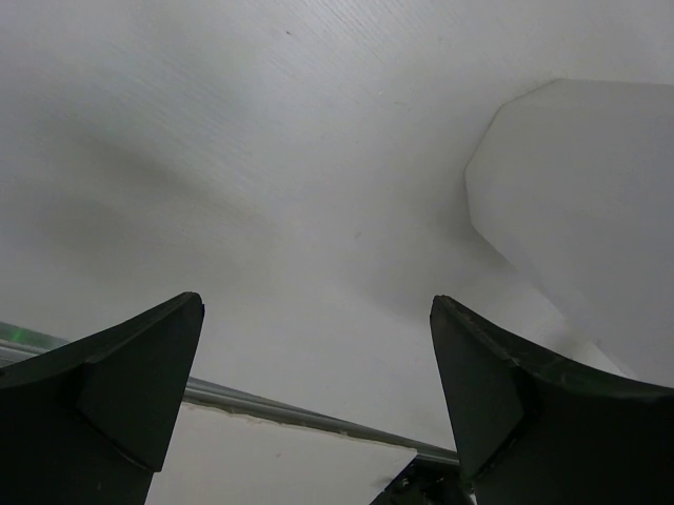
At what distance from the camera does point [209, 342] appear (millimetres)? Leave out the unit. 382
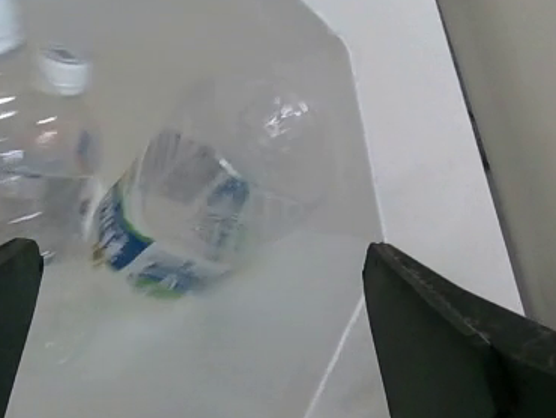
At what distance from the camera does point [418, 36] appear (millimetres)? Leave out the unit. 679
